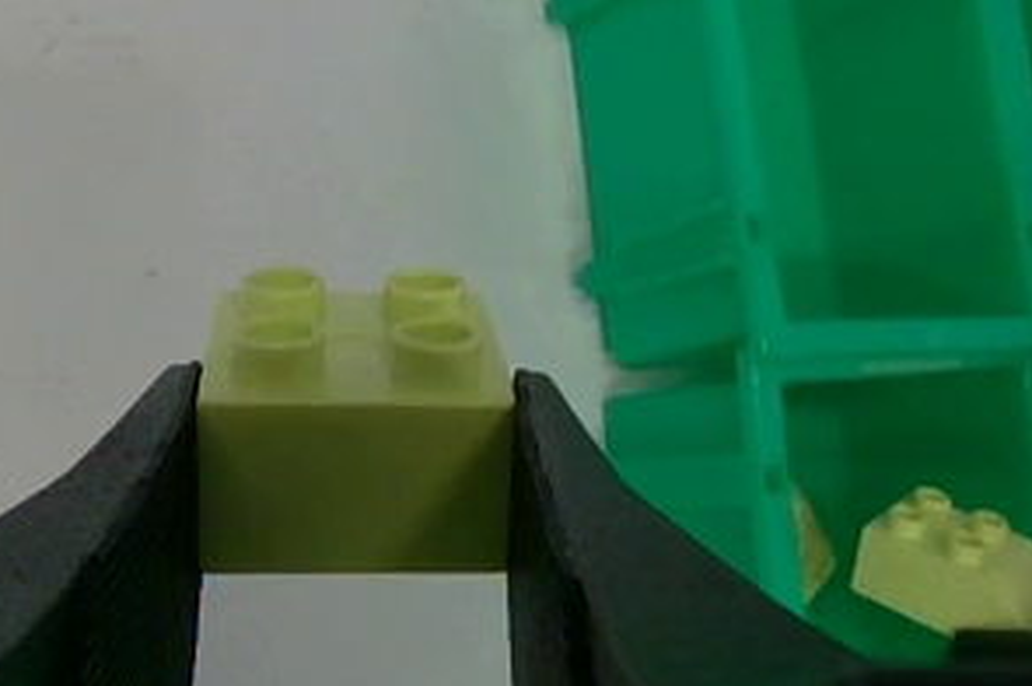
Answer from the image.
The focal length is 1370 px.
The direct distance between the green tray seen at column 1009, row 204 and the square yellow-green lego seen at column 358, row 411 works out to 13.2 inches.
The breadth of the square yellow-green lego seen at column 358, row 411 is about 1.2 inches.
From the camera's viewpoint, the farther of the square yellow-green lego seen at column 358, row 411 and the green tray seen at column 1009, row 204 is the green tray.
